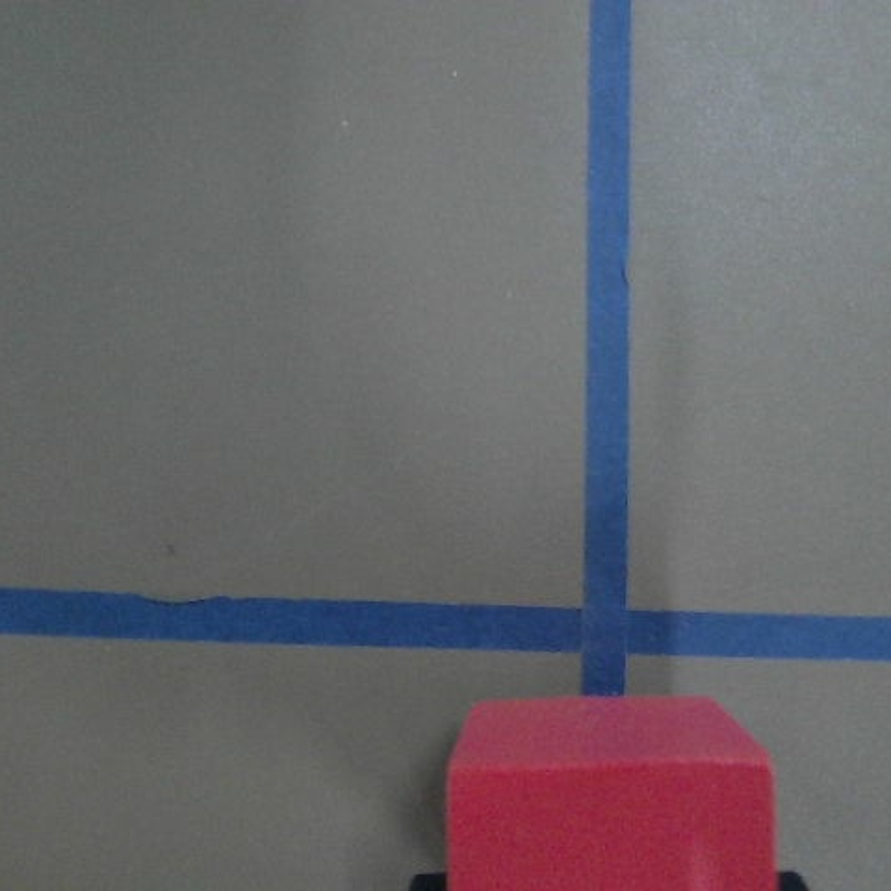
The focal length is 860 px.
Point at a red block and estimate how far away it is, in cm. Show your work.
Pixel: (585, 793)
Edge pixels: (448, 793), (773, 793)
Apparent span = 773 − 448 = 325 px
Real span ≈ 5.2 cm
Distance from the camera = focal length × real span / apparent span = 860 × 5.2 / 325 = 13.8 cm
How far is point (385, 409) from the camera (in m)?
0.196
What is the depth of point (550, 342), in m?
0.199
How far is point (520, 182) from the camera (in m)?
0.202
